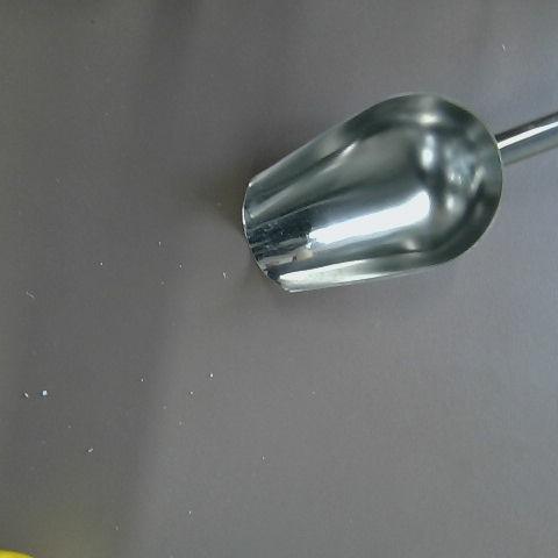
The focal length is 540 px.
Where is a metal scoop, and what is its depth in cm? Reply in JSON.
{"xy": [387, 197], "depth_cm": 31.6}
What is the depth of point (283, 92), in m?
0.33
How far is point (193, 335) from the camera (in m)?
0.34
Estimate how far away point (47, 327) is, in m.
0.33
